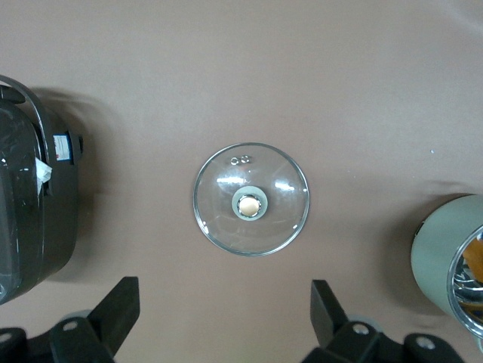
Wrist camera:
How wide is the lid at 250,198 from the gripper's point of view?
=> 24.0 cm
